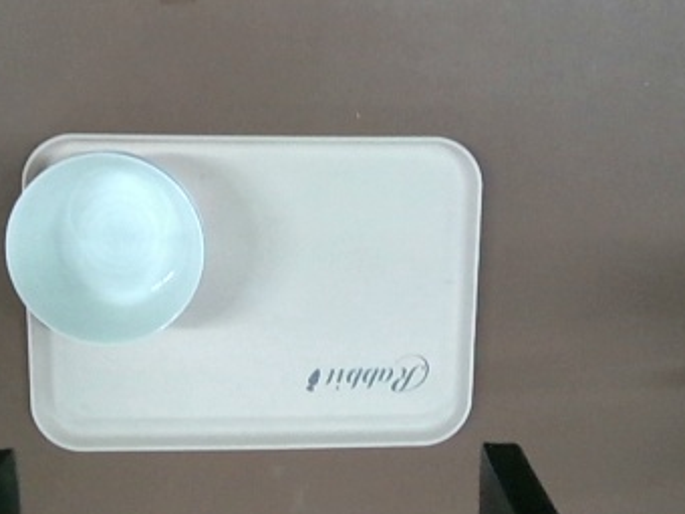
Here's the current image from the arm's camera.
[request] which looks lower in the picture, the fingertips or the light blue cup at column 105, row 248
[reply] the fingertips
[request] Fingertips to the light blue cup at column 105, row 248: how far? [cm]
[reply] approx 36.9 cm
